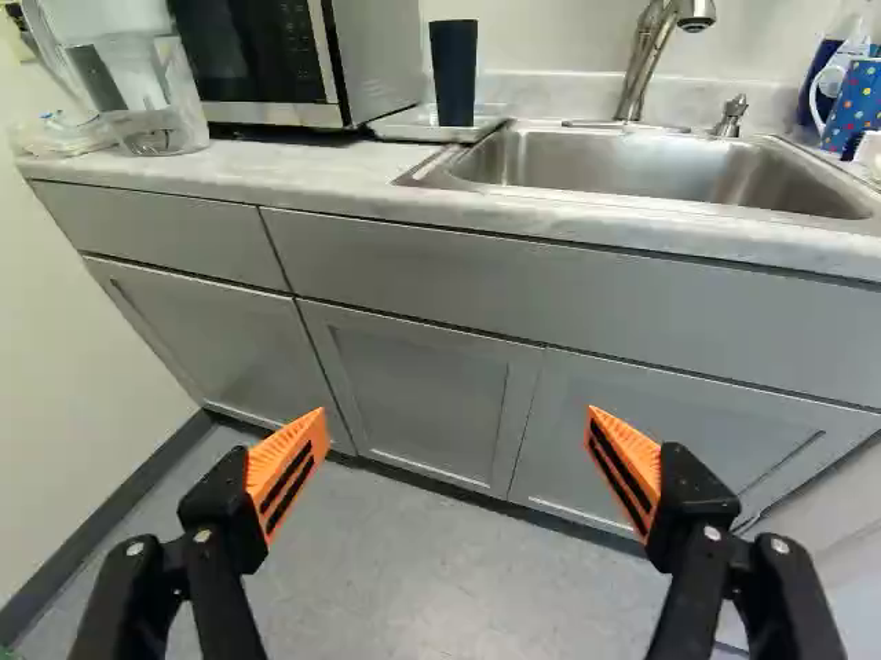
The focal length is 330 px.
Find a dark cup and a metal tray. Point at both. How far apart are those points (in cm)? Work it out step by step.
Dark cup: pixel (454, 37), depth ≈ 55.5 cm
Metal tray: pixel (415, 124), depth ≈ 60.2 cm
Gap across the image ≈ 14.3 cm
Depth gap = 60.2 - 55.5 = 4.7 cm
Straight-line distance = √(gap across the image² + depth gap²) = √(14.3² + 4.7²) = 15.1 cm
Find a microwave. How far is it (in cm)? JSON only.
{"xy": [280, 62], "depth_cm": 52.9}
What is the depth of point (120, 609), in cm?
8.3
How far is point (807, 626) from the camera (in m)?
0.08
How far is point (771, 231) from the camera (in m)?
0.32
